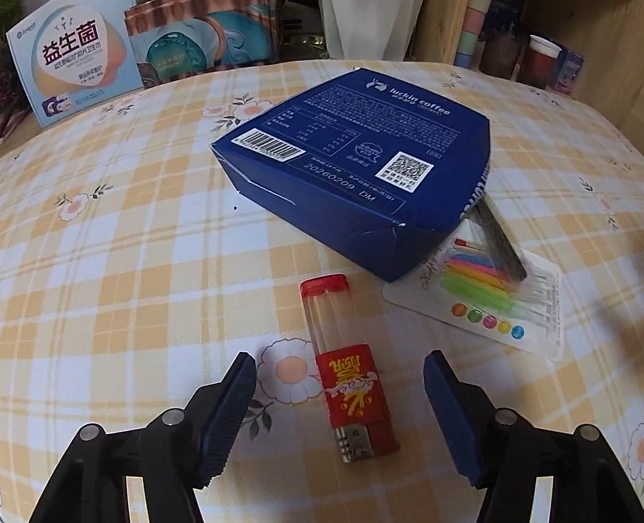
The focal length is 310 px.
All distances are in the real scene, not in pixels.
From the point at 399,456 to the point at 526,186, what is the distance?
22.2 centimetres

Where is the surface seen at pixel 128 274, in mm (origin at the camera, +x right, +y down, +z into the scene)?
(-113, 6, 156)

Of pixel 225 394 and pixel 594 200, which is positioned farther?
pixel 594 200

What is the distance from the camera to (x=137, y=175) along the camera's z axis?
207mm

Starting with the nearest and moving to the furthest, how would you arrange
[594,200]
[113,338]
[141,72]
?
[113,338] → [594,200] → [141,72]

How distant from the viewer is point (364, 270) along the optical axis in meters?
0.159

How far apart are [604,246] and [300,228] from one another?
0.791ft

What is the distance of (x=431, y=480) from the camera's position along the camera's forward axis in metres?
0.100

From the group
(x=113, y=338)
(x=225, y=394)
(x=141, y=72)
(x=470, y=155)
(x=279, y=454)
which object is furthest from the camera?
(x=141, y=72)

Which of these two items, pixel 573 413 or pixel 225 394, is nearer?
pixel 225 394

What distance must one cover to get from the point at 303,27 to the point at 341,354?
62.5 cm

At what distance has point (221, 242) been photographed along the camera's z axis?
16.8cm

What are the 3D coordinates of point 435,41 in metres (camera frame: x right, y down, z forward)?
(0.164, -0.334, 0.360)

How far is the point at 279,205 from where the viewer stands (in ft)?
0.545

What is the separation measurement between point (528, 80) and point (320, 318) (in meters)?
0.615

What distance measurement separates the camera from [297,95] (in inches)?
7.40

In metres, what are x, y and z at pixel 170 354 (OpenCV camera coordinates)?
(-0.073, 0.043, 0.131)

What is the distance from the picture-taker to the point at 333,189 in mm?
135

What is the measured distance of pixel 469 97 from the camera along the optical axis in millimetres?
300

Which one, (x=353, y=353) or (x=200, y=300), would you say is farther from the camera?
(x=200, y=300)

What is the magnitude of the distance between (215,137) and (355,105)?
0.119m

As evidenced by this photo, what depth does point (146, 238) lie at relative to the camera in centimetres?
17.1

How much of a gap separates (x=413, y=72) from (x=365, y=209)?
312 mm
